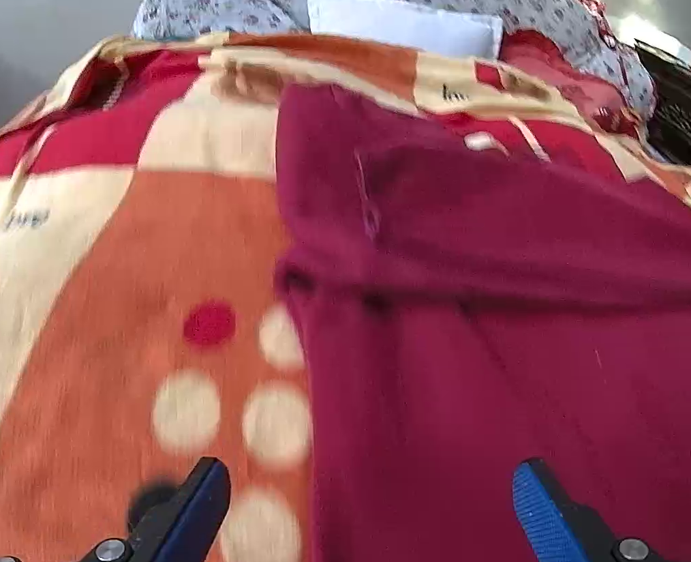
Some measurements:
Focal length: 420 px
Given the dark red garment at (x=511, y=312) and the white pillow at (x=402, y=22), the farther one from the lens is the white pillow.
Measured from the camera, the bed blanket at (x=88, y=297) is 0.197 metres away.
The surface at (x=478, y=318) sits 0.222 metres from the camera.
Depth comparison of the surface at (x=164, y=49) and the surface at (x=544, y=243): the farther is the surface at (x=164, y=49).
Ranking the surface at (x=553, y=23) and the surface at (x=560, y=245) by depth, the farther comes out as the surface at (x=553, y=23).
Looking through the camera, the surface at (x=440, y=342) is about 0.203 metres away.
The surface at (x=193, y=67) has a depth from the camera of 0.393 metres.
